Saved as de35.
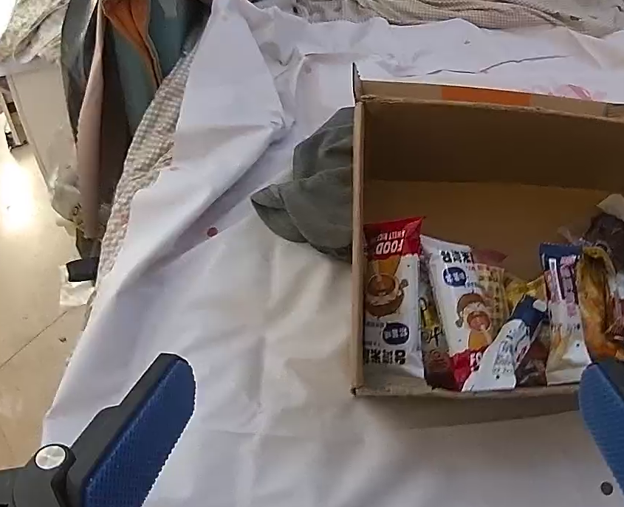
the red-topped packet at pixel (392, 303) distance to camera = 26.6 centimeters
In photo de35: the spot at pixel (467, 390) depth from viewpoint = 22.9 centimeters
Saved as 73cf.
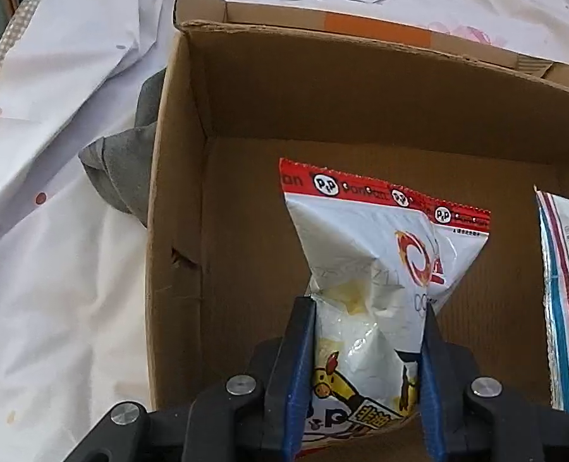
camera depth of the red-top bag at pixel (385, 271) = 8.8 centimeters
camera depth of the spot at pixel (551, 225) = 14.1 centimeters
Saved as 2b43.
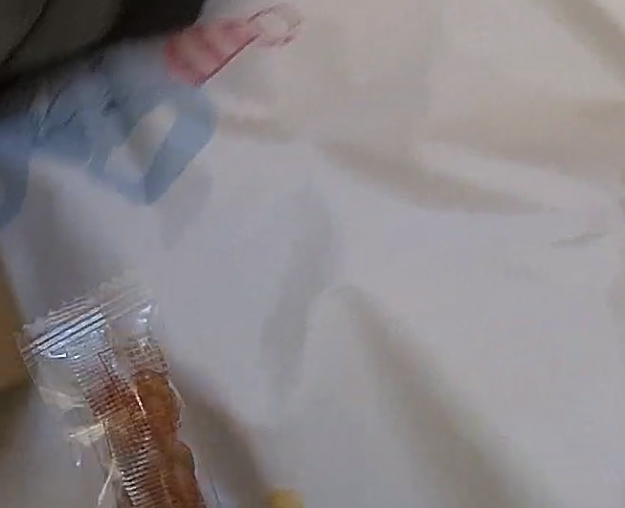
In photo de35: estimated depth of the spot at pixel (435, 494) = 24.9 centimeters
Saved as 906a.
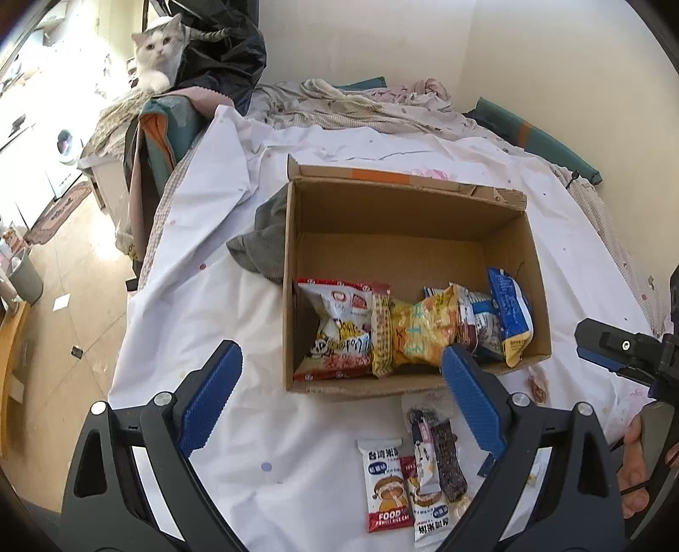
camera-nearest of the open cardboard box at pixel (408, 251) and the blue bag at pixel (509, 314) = the blue bag
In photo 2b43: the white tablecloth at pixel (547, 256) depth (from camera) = 17.1 centimeters
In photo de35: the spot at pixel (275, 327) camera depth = 34.9 centimeters
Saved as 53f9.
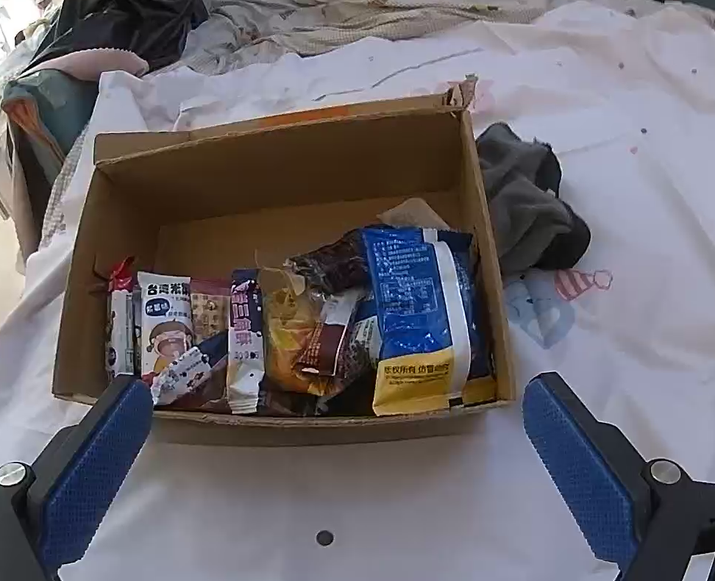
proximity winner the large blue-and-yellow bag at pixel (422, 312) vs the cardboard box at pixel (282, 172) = the large blue-and-yellow bag
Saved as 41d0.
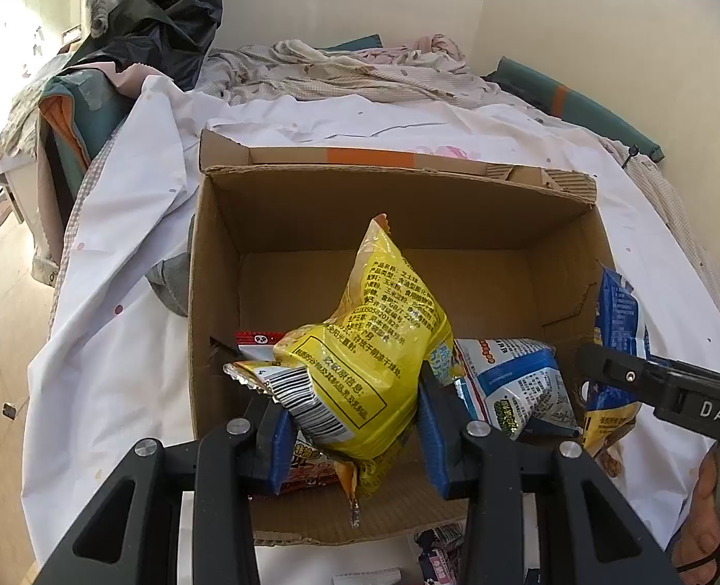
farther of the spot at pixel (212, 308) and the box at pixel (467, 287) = the box at pixel (467, 287)
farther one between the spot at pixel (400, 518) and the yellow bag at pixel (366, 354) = the spot at pixel (400, 518)
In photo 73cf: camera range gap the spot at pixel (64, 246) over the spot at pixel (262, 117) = 3.2 centimeters
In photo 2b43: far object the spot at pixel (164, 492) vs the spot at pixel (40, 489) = the spot at pixel (40, 489)
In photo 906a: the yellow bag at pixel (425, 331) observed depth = 23.5 centimeters
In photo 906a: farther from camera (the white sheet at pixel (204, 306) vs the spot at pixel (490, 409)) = the white sheet at pixel (204, 306)
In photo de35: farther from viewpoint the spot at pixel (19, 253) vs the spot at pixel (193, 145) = the spot at pixel (19, 253)
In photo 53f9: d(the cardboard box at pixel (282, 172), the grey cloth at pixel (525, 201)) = 19.4 centimeters
